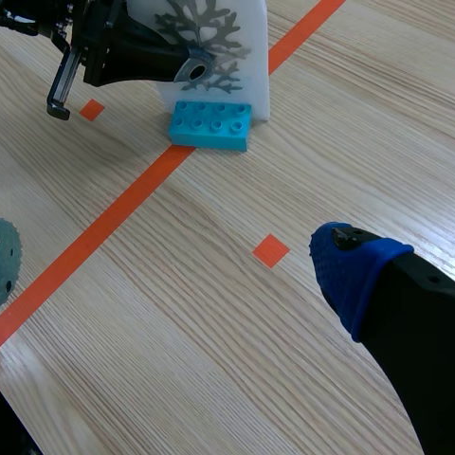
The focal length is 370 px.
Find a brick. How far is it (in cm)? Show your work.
Pixel: (210, 124)
Opposite edges: (171, 121), (249, 128)
Size in pixels = sqrt((249 - 171)^2 + (128 - 121)^2) = 78 px
True size ≈ 6.6 cm
Distance from the camera = focal length * true size / size in pixels = 370 * 6.6 / 78 = 31.3 cm
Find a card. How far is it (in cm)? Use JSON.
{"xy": [223, 28], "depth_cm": 24.1}
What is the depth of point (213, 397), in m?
0.248
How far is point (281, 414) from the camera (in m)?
0.238
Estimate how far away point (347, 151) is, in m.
0.302
